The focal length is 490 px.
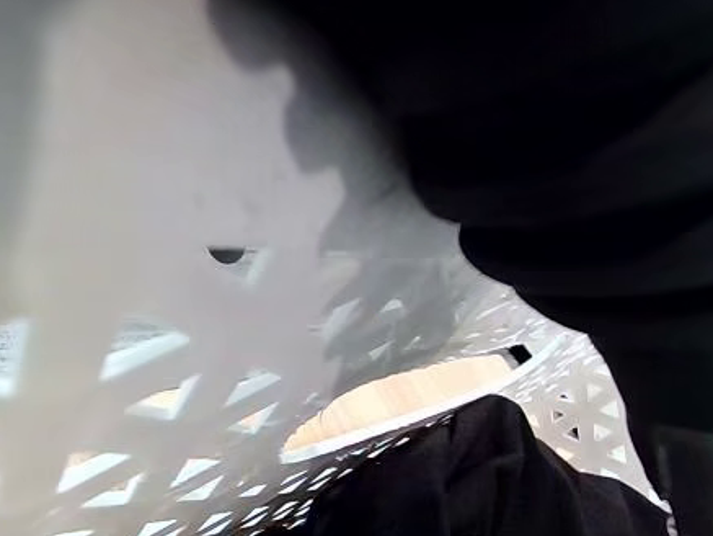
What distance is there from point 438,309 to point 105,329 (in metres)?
0.062

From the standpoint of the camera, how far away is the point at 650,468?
91 millimetres

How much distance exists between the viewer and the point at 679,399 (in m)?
0.075

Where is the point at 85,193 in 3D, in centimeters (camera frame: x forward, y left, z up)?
(4.5, 2.5, 0.7)

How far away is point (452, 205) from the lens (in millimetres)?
64

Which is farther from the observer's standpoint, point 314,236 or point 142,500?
point 142,500

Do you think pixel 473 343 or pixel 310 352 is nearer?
pixel 310 352

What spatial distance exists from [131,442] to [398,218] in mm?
55

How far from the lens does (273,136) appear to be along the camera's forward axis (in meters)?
0.052

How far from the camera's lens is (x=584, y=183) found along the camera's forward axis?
0.174 ft

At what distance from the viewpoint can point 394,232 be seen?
73 mm

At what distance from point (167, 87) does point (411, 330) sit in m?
0.069

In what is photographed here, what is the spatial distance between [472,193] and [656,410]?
4.9 cm

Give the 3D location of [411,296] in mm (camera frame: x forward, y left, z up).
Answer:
(89, -10, -5)

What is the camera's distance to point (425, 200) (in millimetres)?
67

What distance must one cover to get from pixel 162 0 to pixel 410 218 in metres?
0.043

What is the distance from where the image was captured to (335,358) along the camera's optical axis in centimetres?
9.0

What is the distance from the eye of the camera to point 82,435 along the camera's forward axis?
0.067m

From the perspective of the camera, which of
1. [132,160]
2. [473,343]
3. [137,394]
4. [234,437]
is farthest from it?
[473,343]

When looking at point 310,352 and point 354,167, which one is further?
point 310,352

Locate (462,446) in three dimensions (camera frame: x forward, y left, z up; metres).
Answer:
(0.172, -0.038, -0.064)

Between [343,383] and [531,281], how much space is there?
0.047 m

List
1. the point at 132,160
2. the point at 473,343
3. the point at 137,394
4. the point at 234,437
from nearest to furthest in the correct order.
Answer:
the point at 132,160 → the point at 137,394 → the point at 234,437 → the point at 473,343
